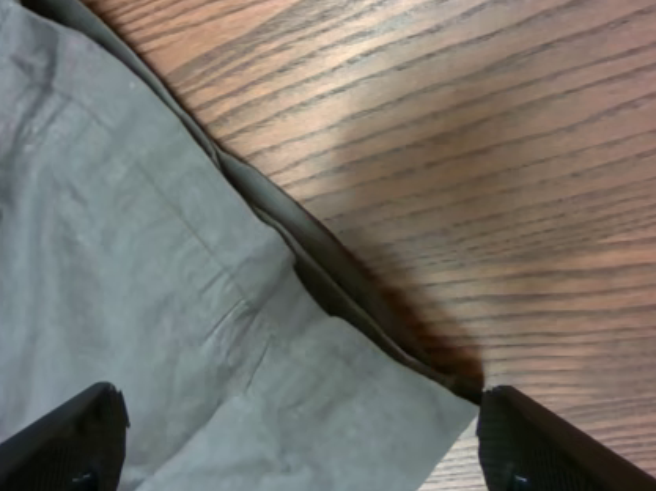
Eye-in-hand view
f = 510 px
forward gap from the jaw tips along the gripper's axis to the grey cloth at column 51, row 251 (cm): 15.0
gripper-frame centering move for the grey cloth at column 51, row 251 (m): 0.124 left; 0.045 down
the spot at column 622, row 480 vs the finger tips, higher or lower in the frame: lower
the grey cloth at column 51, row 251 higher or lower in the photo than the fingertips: higher
